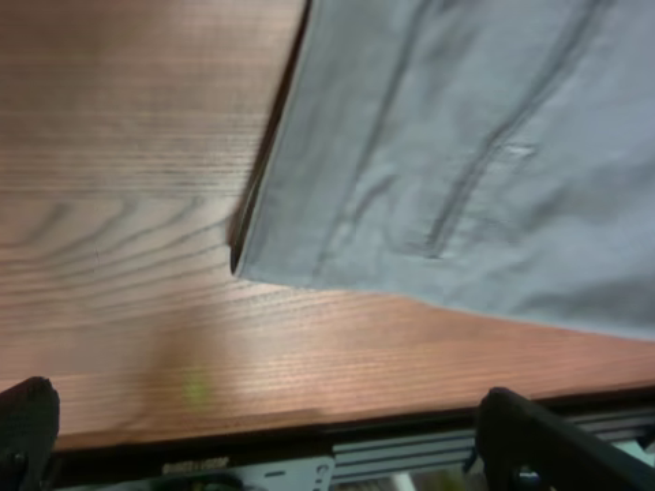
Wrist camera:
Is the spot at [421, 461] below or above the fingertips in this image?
Below.

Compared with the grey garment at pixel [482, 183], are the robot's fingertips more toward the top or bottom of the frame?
Bottom.

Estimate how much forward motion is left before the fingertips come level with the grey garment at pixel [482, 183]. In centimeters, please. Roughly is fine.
15

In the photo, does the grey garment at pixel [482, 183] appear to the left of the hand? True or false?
False.

